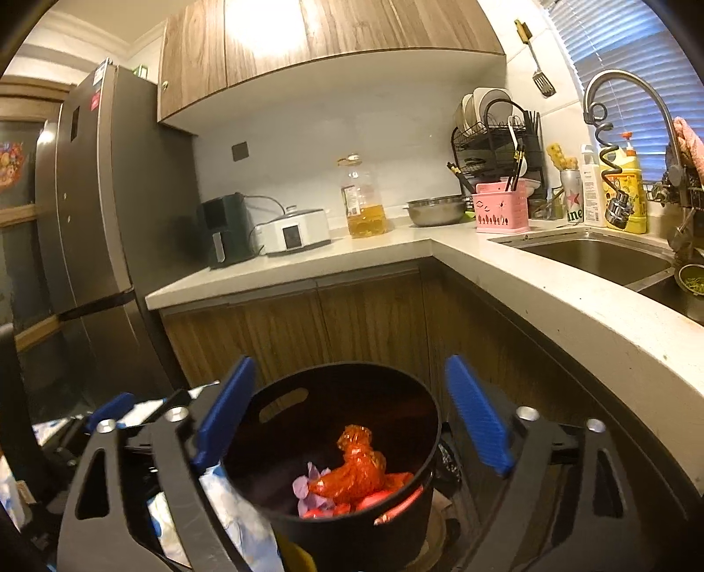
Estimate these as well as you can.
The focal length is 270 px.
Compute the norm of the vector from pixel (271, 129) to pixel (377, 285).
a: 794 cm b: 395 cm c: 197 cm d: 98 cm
d
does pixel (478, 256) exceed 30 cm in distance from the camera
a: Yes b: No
a
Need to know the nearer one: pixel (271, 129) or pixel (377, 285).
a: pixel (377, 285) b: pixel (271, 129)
a
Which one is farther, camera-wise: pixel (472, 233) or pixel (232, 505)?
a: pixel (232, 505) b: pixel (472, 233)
b
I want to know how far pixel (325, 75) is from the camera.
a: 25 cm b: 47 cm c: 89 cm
c
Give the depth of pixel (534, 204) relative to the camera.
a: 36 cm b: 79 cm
b
